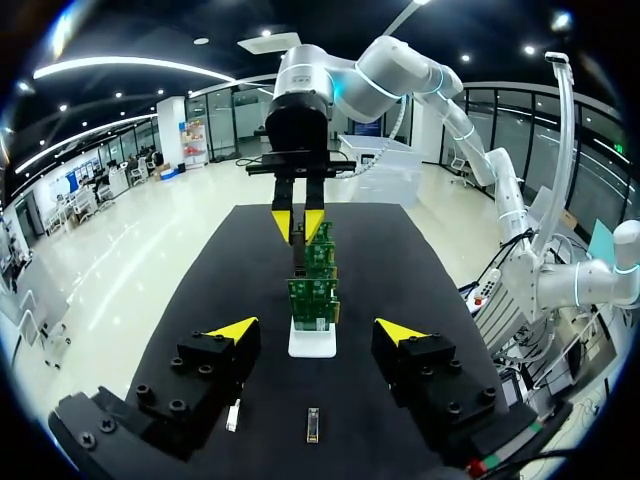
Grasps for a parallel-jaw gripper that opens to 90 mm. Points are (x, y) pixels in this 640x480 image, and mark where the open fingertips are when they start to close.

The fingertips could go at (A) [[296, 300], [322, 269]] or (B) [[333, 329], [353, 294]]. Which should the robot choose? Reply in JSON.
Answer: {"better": "A", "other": "misses"}

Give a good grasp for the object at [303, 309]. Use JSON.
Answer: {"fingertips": [[277, 283], [346, 283]]}

